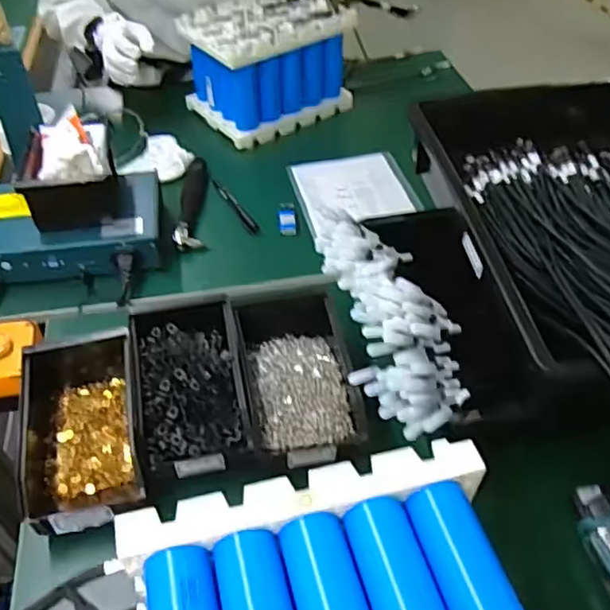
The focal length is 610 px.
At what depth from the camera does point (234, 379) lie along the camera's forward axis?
564 millimetres

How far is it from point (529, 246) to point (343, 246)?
0.600ft

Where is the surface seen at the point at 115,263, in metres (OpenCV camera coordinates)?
(-0.236, -0.051, 0.741)

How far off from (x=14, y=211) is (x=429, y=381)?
1.875 feet

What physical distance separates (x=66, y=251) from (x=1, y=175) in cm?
24.0

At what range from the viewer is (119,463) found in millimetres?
565

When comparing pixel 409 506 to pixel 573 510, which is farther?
pixel 573 510

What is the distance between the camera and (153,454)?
0.532m

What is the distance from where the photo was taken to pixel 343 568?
36.5 cm

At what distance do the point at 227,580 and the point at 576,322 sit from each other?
340 millimetres

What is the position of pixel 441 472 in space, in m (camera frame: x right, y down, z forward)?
(0.087, 0.107, 0.392)

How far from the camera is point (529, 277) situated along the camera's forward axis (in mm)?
573

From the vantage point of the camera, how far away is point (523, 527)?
1.732 feet

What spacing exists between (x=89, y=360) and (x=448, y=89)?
83.9 cm

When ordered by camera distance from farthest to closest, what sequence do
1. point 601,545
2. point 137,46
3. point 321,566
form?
point 137,46
point 601,545
point 321,566

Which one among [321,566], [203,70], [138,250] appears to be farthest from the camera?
[203,70]

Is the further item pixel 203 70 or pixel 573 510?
pixel 203 70

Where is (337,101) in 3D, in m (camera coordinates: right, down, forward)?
(0.055, -0.347, 1.041)

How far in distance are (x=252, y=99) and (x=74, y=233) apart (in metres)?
0.369

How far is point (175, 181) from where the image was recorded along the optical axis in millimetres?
885

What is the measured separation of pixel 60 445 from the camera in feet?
1.876

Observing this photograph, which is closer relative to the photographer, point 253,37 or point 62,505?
point 62,505

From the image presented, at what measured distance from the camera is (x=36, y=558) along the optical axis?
1.680 feet
